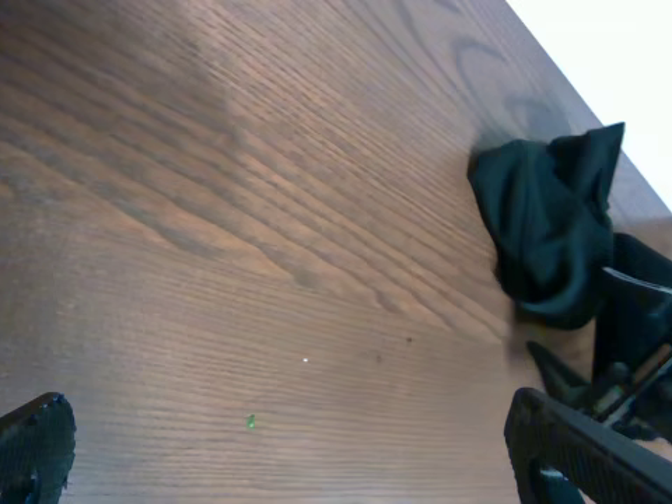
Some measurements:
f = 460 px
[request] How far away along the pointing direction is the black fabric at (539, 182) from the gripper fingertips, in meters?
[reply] 0.358
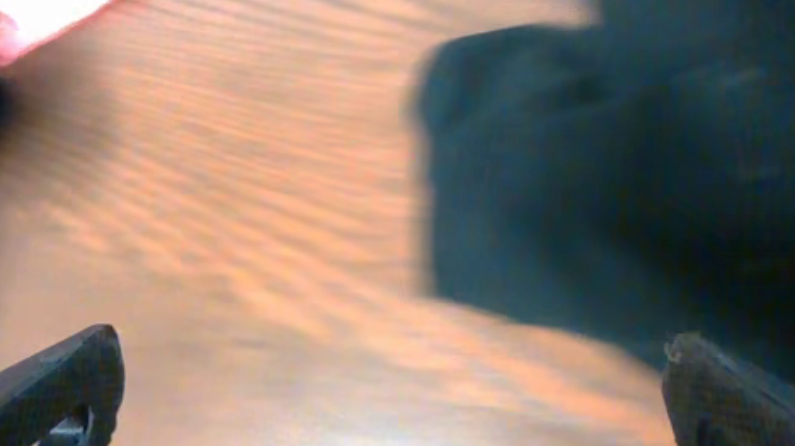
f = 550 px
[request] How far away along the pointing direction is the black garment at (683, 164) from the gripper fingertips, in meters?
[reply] 0.183
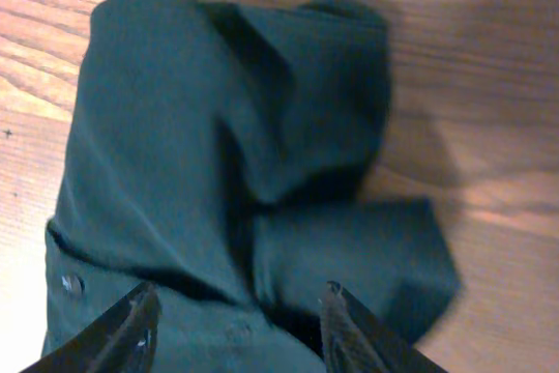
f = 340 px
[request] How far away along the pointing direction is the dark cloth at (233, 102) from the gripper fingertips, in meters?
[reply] 0.114
